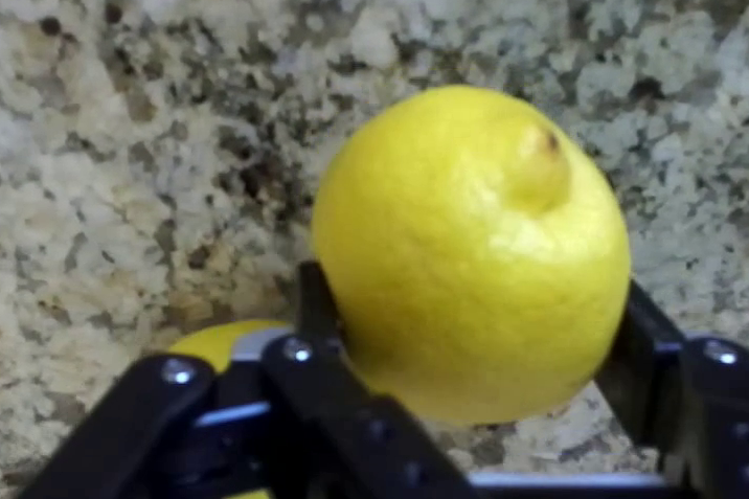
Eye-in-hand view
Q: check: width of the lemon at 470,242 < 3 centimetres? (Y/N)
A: N
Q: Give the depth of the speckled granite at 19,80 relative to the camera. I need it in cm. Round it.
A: Approximately 18 centimetres
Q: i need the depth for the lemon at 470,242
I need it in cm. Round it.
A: Approximately 13 centimetres
